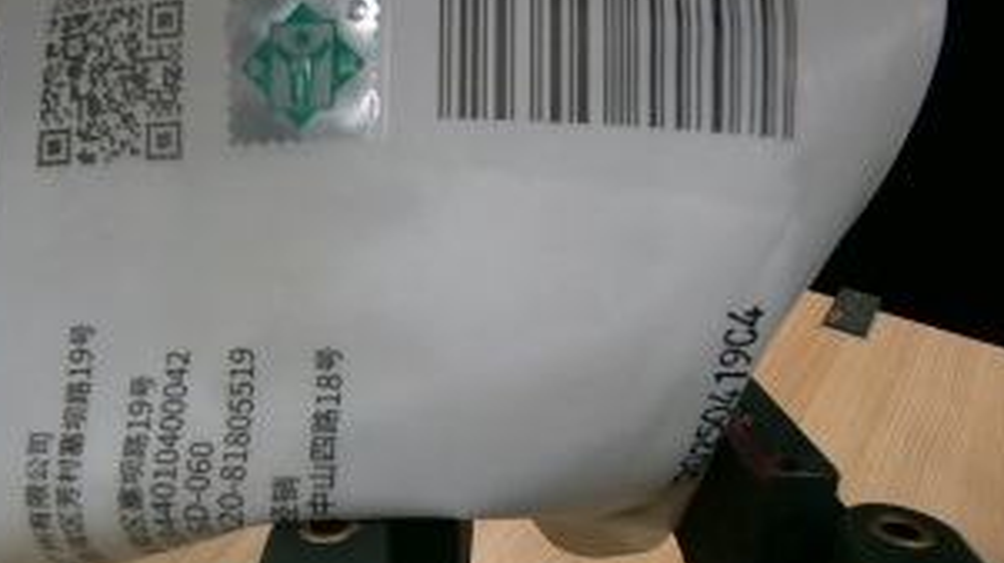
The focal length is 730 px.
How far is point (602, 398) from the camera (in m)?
0.07
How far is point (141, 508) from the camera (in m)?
0.07
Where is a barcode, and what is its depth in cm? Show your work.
Location: (615, 48)
Edge pixels: (441, 56), (795, 56)
Span in pixels = 795 - 441 = 354 px
Real span ≈ 3.1 cm
Distance = focal length * real span / span in pixels = 730 * 3.1 / 354 = 6.4 cm
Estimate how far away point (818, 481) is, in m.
0.07
